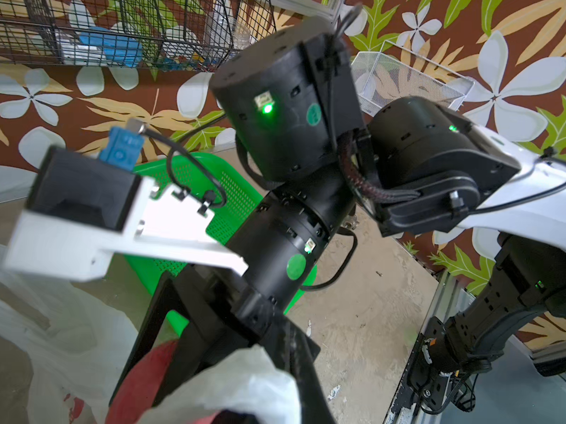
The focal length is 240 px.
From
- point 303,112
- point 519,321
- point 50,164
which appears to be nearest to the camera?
point 50,164

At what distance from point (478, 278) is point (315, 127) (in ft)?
2.724

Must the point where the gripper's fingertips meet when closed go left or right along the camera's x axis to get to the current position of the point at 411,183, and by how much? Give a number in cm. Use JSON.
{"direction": "right", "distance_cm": 7.1}

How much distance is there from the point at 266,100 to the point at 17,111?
0.539 metres

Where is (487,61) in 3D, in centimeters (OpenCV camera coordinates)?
(46.6, -32.2, 51.6)

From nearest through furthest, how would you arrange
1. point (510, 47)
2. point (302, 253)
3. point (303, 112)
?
point (303, 112), point (302, 253), point (510, 47)

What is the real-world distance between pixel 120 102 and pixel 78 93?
0.069 metres

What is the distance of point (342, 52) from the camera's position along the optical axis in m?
0.101

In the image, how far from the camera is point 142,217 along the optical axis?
110mm

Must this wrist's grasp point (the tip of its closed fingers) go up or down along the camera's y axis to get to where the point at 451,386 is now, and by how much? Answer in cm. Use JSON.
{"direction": "down", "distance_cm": 29.2}

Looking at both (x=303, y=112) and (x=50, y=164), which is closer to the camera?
(x=50, y=164)

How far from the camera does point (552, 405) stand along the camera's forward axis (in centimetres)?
55.1

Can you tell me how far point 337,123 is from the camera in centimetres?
12.2

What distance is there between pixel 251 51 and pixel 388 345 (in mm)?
579

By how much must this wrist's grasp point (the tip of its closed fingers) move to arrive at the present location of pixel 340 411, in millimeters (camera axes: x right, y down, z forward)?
(95, 270, 311)

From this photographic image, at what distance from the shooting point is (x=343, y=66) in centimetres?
10.5

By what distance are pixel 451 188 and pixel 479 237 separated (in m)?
0.700

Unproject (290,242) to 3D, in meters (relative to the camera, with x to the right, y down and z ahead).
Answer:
(0.005, 0.017, 0.142)

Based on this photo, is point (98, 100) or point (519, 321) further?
point (98, 100)

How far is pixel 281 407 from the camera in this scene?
61mm

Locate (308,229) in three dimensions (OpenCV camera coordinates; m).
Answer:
(0.016, 0.010, 0.147)

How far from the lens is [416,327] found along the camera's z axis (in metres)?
0.569

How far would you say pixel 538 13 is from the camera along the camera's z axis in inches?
17.49

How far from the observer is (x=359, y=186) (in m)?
0.136

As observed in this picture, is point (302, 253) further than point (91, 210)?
Yes

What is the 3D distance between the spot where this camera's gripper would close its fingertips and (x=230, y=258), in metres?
0.051

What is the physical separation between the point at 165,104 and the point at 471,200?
2.067ft
